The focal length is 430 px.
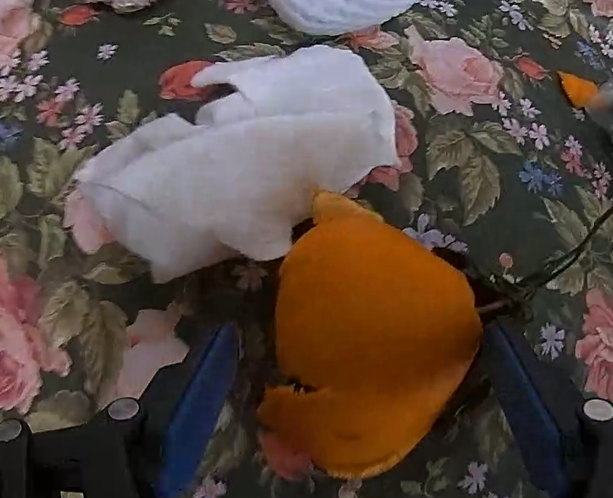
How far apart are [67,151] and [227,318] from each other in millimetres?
97

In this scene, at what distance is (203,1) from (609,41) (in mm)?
284

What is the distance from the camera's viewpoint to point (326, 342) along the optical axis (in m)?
0.108

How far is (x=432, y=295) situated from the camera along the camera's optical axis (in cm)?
10.7

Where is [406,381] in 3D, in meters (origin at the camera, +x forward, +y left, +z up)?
(0.105, -0.025, -0.034)

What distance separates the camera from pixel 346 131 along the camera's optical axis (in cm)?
14.2

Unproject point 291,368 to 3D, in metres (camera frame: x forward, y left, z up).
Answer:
(0.113, 0.004, -0.032)

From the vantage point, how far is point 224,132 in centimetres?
12.1

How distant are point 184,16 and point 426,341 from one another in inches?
7.36

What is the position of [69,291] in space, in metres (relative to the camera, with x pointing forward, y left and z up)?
(0.141, 0.087, -0.017)

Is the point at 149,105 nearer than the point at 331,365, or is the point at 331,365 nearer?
the point at 331,365

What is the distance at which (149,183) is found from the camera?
0.368 feet

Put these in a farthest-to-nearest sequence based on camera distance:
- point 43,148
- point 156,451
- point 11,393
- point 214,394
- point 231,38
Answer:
1. point 231,38
2. point 43,148
3. point 11,393
4. point 214,394
5. point 156,451

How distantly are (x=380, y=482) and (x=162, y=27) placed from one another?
21.7 centimetres

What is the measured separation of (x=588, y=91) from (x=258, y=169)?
21.1 centimetres

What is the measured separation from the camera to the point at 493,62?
204 millimetres

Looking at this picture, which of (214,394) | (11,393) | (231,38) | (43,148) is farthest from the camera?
(231,38)

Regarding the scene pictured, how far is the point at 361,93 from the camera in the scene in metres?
0.149

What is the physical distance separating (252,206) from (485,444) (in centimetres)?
11.8

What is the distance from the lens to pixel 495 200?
6.87 inches

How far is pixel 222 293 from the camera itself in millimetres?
149

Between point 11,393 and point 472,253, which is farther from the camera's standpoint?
point 472,253

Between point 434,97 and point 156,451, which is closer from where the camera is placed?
point 156,451
